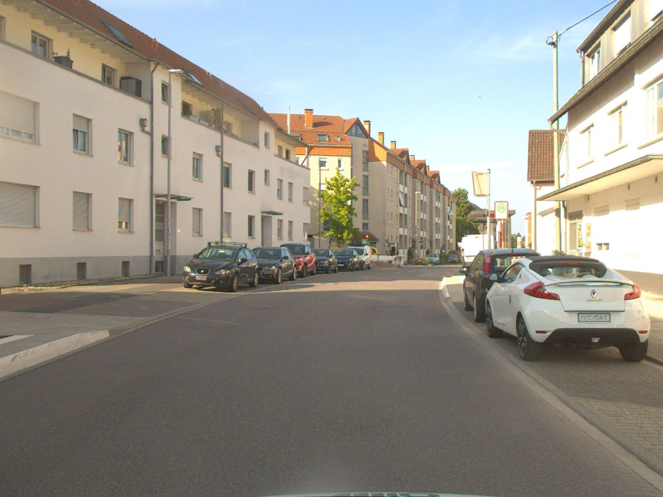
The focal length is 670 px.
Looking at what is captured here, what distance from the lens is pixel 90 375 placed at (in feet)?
26.4

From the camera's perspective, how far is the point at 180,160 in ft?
109

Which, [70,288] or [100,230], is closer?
[70,288]

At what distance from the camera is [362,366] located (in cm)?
850

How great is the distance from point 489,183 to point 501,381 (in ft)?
42.3

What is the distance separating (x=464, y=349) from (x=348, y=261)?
34.3 metres

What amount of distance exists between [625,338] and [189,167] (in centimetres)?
2820

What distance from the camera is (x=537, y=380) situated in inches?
308

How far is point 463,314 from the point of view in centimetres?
1506

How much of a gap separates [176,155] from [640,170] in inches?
872

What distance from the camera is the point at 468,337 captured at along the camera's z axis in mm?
11387

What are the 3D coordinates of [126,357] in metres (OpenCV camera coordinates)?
(-2.81, 1.43, 9.25)

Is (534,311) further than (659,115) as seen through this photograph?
No

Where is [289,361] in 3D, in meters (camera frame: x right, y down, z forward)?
(-0.55, 1.43, 8.86)

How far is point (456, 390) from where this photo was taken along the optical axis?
23.5 feet

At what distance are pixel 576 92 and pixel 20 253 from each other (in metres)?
22.1

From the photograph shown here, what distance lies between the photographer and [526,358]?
9.23 m

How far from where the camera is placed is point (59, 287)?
21.5 metres

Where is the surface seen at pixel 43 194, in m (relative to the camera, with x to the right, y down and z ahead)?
(-9.96, -1.79, 23.44)

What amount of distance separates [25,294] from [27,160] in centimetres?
625

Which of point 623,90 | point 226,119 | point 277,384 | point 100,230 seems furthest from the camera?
point 226,119

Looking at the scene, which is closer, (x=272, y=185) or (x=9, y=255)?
(x=9, y=255)

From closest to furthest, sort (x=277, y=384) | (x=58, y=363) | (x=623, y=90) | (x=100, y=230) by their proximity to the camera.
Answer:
(x=277, y=384), (x=58, y=363), (x=623, y=90), (x=100, y=230)
